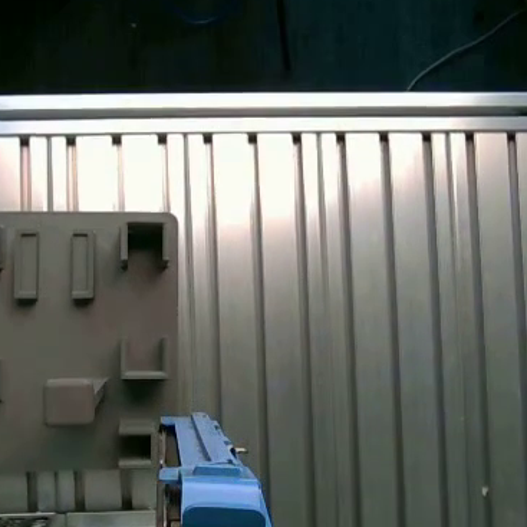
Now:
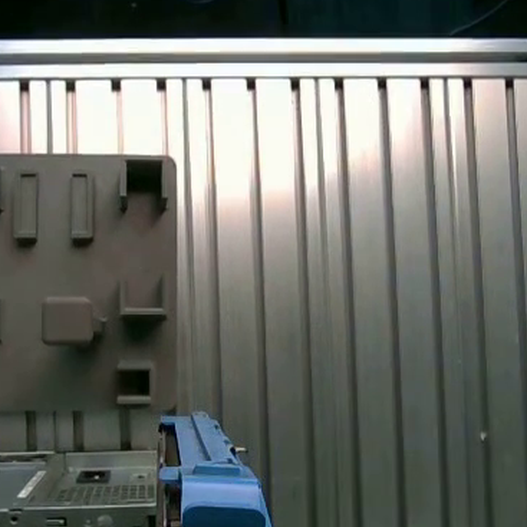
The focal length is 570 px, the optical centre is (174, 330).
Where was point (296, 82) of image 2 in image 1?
[298, 136]
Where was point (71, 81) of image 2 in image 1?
[71, 136]
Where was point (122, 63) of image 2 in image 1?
[123, 119]
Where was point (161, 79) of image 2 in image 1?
[162, 134]
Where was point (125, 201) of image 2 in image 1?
[126, 262]
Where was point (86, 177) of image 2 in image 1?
[87, 237]
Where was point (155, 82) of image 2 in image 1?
[156, 137]
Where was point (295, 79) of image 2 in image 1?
[296, 134]
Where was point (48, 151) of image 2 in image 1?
[48, 208]
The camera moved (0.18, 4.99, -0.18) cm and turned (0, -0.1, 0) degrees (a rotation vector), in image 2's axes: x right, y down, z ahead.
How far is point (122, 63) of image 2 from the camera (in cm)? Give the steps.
In image 1: (123, 119)
Lens distortion: small
With the camera's turn undone = (123, 119) rotated by (0, 0.1, 0) degrees = (124, 119)
Disparity in y = 119 - 63 = 56 px
Pixels from centre = 119 - 330 = -211 px
Depth = (focal length · move down - pixels from centre · move ahead) / disparity = (570 · 4.99 - (-211) · (-0.18)) / 56 = (2844.3 - 37.98) / 56 = 2806.32 / 56 = 50.1 cm
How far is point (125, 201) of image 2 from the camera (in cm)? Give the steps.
In image 1: (126, 262)
Lens distortion: small
With the camera's turn undone = (126, 262) rotated by (0, 0.1, 0) degrees = (127, 262)
Disparity in y = 262 - 201 = 61 px
Pixels from centre = 262 - 330 = -68 px
Depth = (focal length · move down - pixels from centre · move ahead) / disparity = (570 · 4.99 - (-68) · (-0.18)) / 61 = (2844.3 - 12.24) / 61 = 2832.06 / 61 = 46.4 cm
